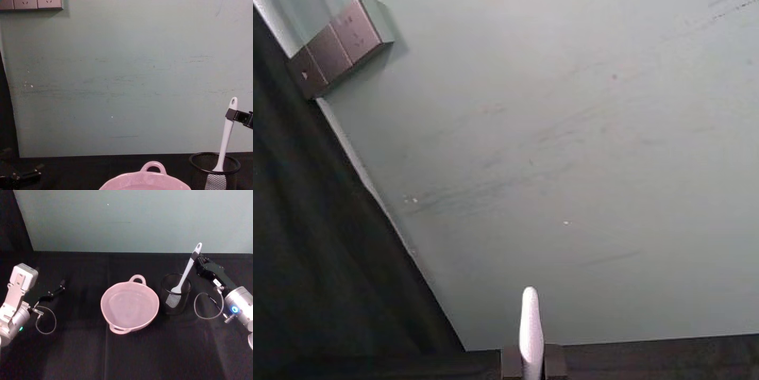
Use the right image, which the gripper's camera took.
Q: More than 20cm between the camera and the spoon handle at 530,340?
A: Nope
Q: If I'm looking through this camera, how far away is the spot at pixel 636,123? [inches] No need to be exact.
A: I'd estimate 26in.
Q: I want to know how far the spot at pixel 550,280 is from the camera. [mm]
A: I'd say 845mm.
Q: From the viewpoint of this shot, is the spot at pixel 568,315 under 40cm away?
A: Nope
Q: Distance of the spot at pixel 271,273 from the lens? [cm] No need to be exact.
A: Roughly 85cm from the viewpoint.
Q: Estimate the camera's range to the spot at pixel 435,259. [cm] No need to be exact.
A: 97cm, roughly.
